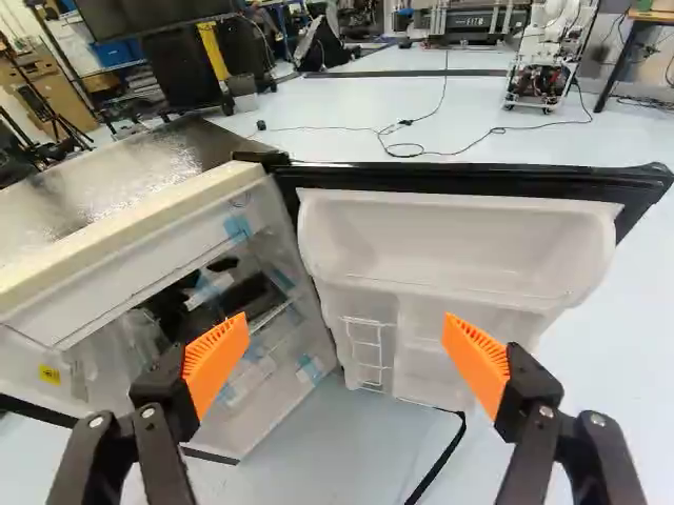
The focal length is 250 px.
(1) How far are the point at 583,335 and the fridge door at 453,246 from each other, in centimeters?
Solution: Straight line: 99.8 cm.
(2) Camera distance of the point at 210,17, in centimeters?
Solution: 243.5 cm, roughly.
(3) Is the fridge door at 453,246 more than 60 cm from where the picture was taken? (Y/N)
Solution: N
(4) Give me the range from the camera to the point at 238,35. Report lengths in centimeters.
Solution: Roughly 327.2 cm.
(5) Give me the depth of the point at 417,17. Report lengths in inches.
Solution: About 214.6 in from the camera.
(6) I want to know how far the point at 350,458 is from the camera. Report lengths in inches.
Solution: Looks like 29.6 in.
